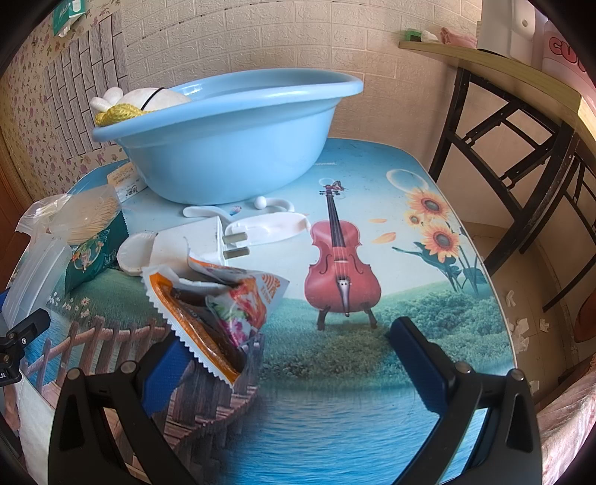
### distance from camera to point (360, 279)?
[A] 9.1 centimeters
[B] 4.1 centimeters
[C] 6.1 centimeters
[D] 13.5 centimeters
[D] 13.5 centimeters

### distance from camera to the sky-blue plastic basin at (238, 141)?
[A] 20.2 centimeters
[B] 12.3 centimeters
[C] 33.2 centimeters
[B] 12.3 centimeters

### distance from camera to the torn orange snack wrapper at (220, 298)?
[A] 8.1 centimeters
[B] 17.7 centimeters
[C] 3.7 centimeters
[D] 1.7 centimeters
[A] 8.1 centimeters

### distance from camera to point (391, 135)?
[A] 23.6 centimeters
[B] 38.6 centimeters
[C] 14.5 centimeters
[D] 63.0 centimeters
[D] 63.0 centimeters

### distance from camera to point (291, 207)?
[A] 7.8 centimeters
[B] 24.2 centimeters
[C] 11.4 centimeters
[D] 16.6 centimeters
[D] 16.6 centimeters

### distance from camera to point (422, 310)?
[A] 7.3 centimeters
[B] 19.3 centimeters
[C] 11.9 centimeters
[C] 11.9 centimeters

